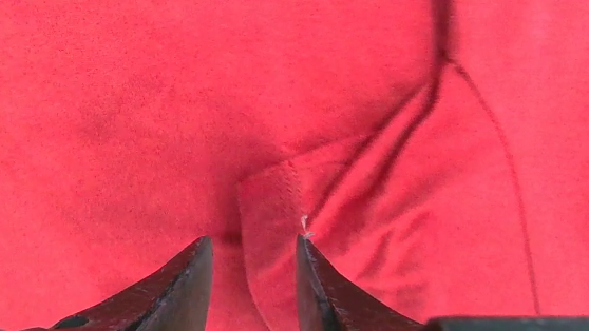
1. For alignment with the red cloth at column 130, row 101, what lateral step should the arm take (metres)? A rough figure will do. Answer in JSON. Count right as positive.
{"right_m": -0.04}
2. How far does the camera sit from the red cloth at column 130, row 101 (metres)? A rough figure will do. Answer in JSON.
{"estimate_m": 0.14}
